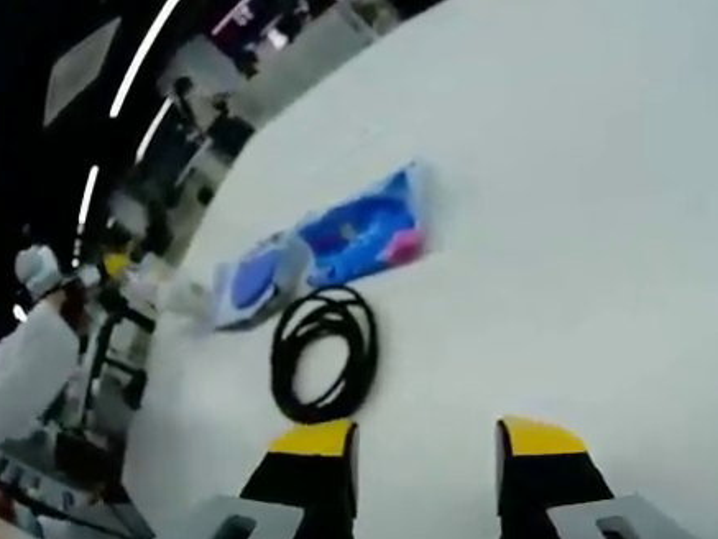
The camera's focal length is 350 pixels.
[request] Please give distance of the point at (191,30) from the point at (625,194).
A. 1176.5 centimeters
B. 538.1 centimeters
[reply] B
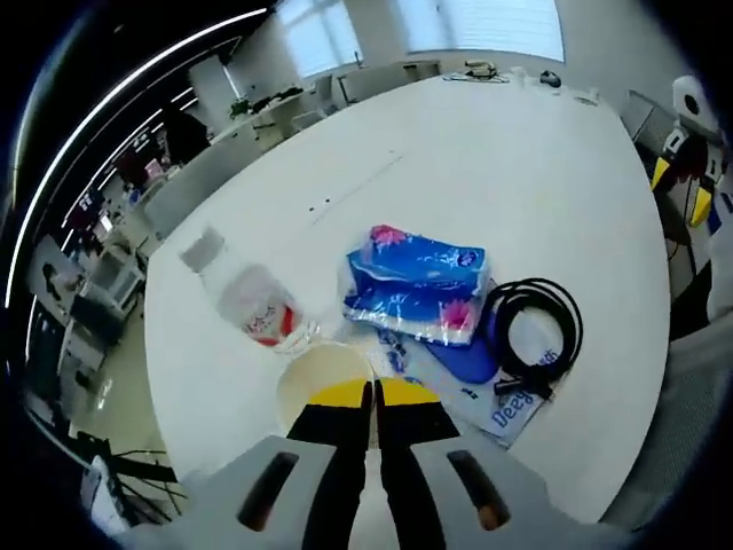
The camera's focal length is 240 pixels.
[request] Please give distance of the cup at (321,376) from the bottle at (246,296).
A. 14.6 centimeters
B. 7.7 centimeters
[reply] B
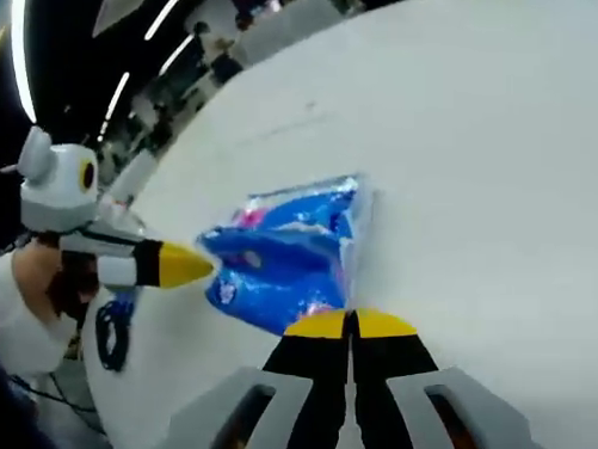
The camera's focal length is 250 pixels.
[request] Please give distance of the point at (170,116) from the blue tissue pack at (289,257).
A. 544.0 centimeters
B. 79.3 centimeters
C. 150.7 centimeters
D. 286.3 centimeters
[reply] A
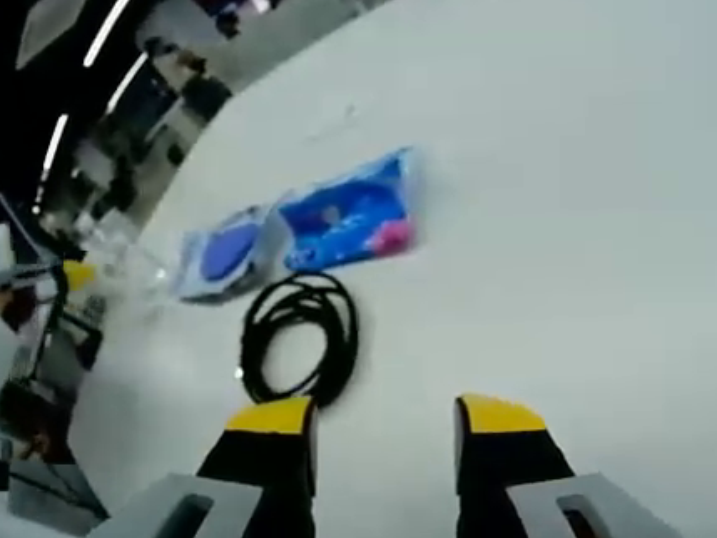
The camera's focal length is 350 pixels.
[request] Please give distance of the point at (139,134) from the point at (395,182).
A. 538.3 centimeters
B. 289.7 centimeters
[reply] A
